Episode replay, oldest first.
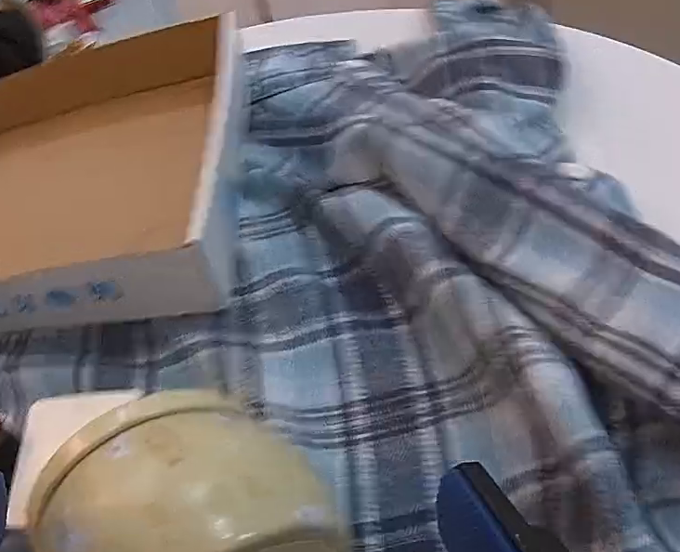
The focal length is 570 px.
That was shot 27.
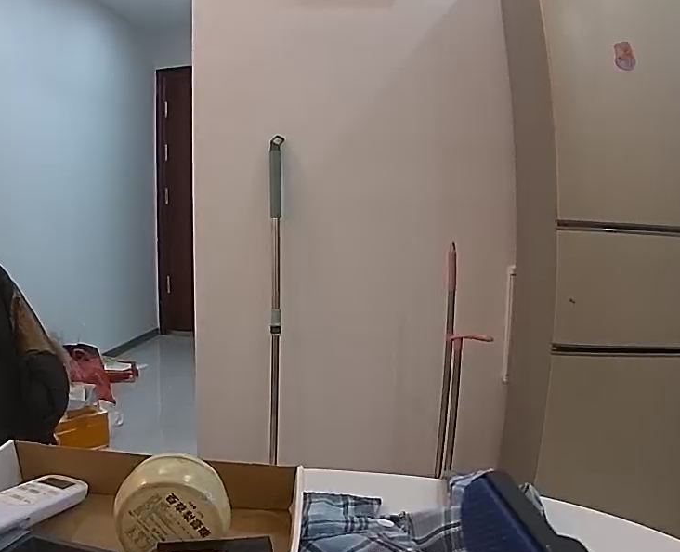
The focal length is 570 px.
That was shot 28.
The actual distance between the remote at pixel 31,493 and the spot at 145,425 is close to 234.2 centimetres.
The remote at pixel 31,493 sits 33.4 centimetres from the camera.
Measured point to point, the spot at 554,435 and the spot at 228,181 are 112.6 centimetres apart.
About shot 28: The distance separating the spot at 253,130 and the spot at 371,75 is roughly 38.4 centimetres.
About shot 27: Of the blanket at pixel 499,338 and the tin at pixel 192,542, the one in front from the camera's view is the tin.
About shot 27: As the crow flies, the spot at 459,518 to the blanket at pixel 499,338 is 7.4 centimetres.
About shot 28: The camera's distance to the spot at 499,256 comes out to 159.3 centimetres.
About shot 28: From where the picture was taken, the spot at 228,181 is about 165.1 centimetres away.
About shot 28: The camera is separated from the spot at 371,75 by 159.0 centimetres.
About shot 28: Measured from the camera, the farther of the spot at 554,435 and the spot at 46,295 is the spot at 46,295.
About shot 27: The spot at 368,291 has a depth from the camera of 21.6 centimetres.
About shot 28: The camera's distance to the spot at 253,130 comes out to 163.5 centimetres.
